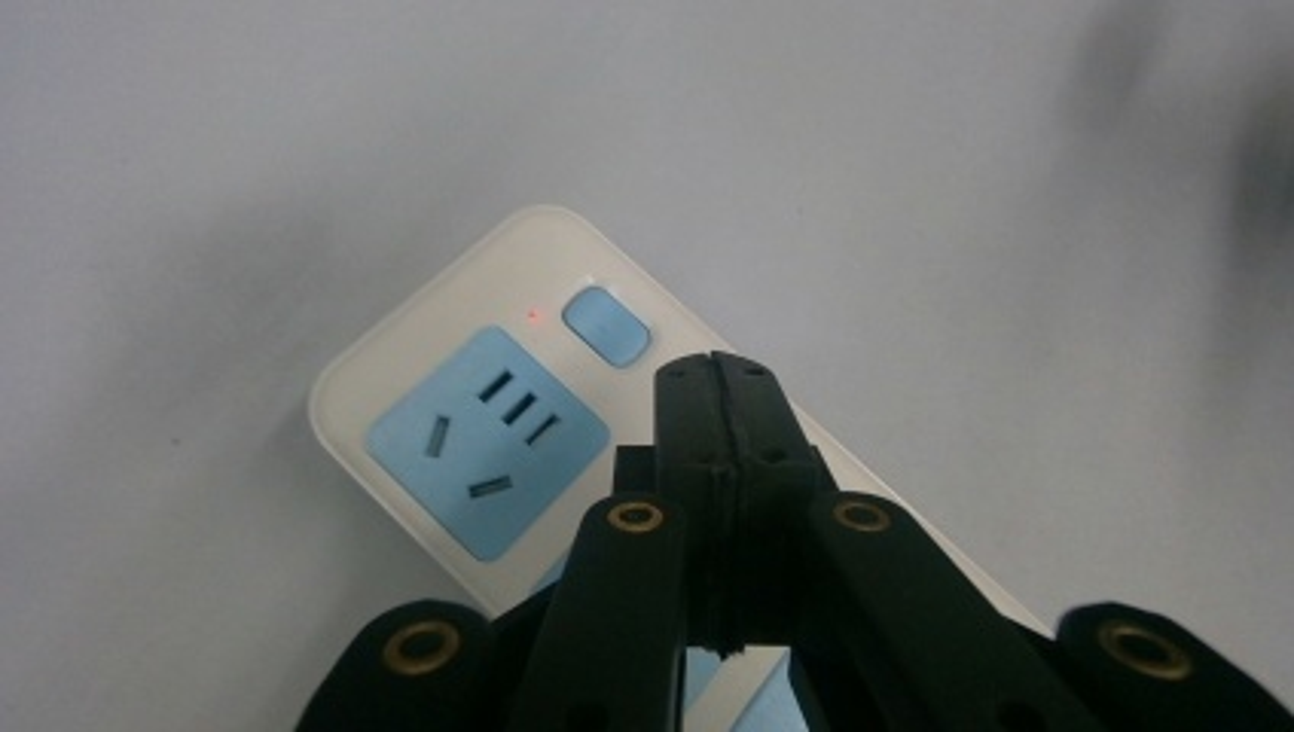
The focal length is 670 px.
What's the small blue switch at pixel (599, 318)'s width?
1.1 cm

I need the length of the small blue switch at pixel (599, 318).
1.8 cm

